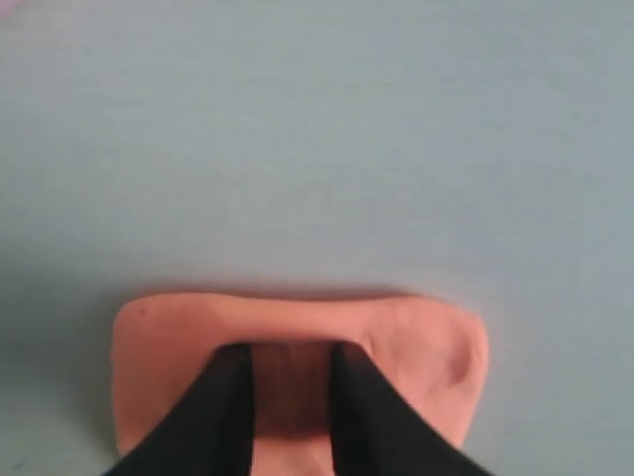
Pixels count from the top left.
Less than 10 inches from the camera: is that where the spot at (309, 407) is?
yes
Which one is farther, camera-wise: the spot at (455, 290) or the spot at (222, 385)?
the spot at (455, 290)
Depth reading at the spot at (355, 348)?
4.3 inches
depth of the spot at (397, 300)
4.9 inches
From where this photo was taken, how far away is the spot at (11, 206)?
4.8 inches
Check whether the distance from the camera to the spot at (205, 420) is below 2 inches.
no
